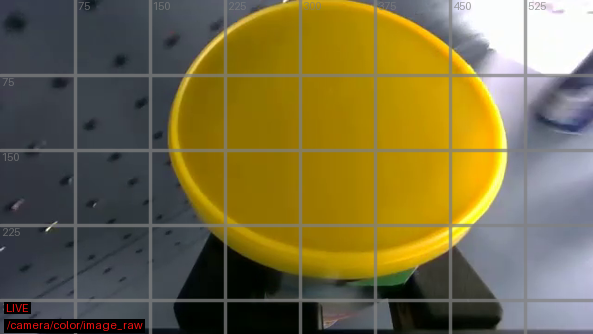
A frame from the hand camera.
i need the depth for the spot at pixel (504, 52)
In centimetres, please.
47.6
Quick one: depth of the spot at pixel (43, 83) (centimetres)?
14.5
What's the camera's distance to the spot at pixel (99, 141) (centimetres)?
18.0
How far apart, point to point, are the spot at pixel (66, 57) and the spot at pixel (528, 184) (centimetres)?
41.0
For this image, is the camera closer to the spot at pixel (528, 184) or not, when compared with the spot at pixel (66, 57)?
no
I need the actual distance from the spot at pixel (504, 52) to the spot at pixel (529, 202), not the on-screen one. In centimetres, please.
29.1
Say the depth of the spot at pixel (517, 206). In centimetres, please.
30.9
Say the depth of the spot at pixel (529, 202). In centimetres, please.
31.1
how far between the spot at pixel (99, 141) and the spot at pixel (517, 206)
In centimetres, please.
37.1
